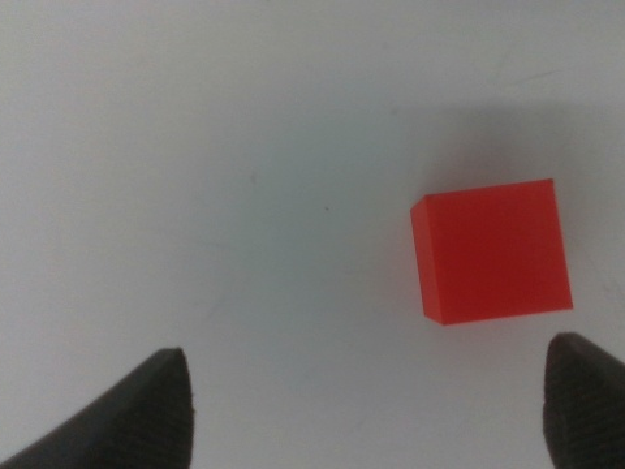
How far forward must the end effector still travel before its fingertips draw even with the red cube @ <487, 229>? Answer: Still 0.106 meters.
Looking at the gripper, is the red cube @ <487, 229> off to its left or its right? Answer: It's right for the red cube @ <487, 229>.
